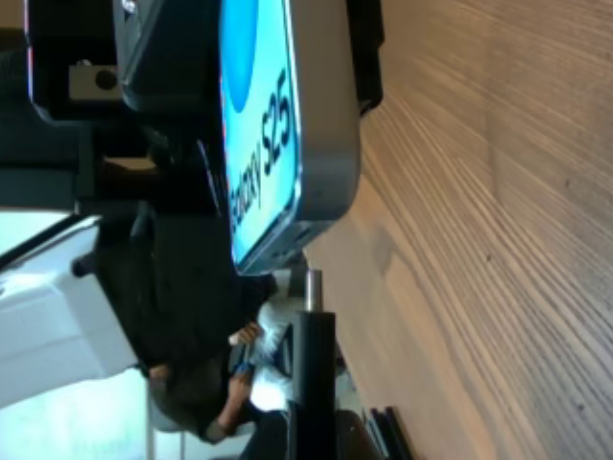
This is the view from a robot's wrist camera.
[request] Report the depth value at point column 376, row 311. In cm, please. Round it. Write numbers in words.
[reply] fifty-five centimetres
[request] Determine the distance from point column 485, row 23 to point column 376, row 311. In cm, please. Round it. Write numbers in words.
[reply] twenty-seven centimetres
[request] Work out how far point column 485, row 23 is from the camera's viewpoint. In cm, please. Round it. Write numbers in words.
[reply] thirty-six centimetres
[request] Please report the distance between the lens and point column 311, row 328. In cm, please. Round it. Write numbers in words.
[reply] ten centimetres
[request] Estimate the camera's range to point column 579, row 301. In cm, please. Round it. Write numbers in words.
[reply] twenty-nine centimetres
